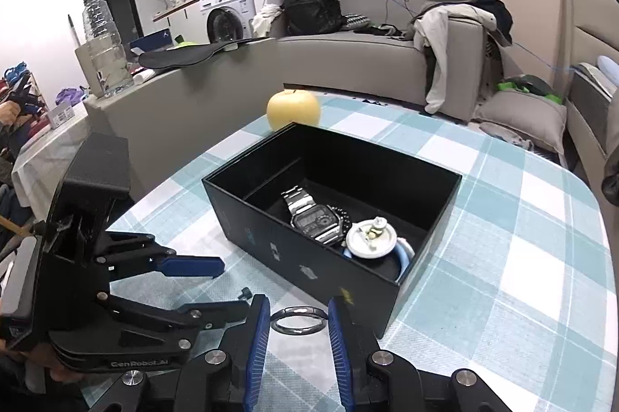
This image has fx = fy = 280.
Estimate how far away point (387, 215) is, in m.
0.260
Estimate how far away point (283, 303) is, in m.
0.212
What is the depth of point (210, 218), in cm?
29.3
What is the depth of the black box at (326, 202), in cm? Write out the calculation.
True span ≈ 13.5 cm
Opposite edges: (281, 276), (365, 141)
Span in pixels = √((365 − 281)² + (276 − 141)²) = 159 px
Distance = focal length × true span / span in pixels = 280 × 13.5 / 159 = 23.8 cm
